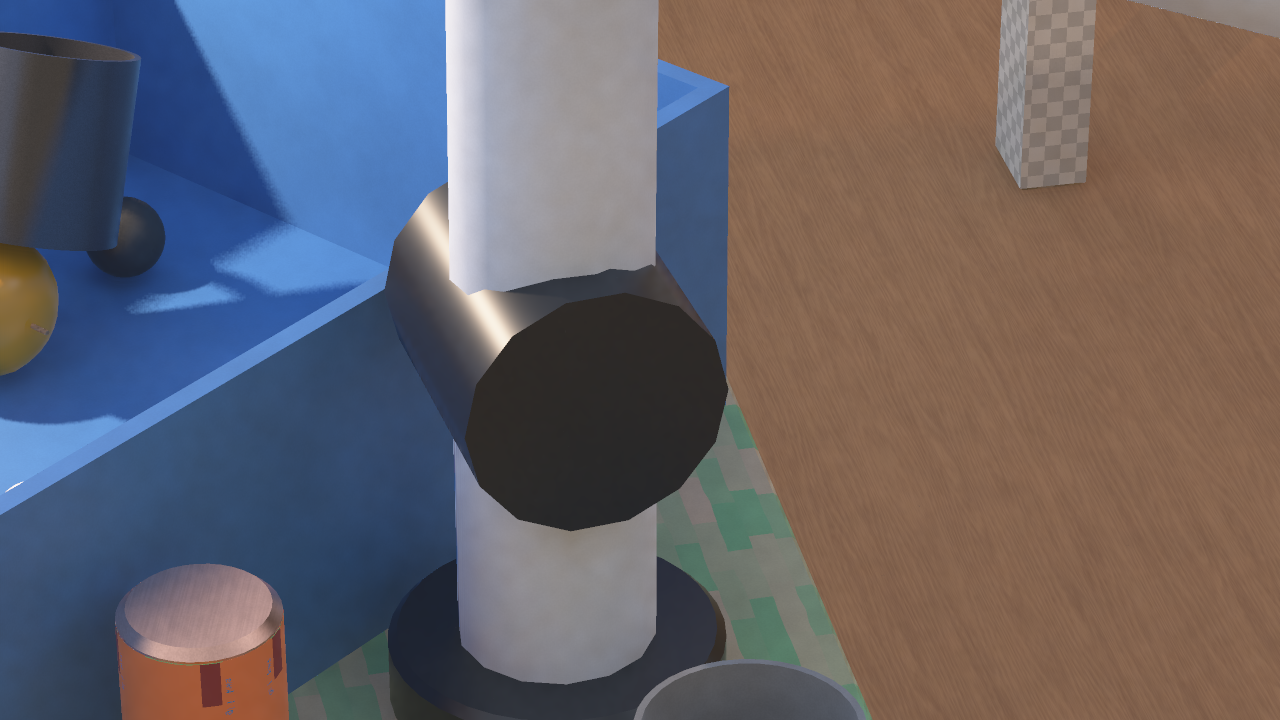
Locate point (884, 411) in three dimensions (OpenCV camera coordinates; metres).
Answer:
(0.195, 0.041, 3.612)

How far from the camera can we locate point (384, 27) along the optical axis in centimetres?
216.4

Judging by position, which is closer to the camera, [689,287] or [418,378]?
[418,378]

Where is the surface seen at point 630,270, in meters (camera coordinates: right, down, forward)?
(-0.004, -0.035, 1.794)

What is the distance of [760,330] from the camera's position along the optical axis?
12.198 feet

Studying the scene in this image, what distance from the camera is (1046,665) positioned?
3316 millimetres

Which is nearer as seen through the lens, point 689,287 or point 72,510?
point 72,510

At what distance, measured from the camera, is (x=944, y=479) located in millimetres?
3528

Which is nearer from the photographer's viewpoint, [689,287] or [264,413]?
[264,413]

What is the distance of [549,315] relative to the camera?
5.789 ft

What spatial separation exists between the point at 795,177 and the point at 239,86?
1715 mm

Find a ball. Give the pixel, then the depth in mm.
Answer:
(133,241), 2203 mm

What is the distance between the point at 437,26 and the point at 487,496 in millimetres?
364

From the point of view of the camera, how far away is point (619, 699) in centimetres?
187.3

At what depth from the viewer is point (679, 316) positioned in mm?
1784

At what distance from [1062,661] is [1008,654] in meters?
0.040

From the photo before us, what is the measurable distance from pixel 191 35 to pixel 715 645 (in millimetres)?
520

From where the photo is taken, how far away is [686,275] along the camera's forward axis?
2.068 metres
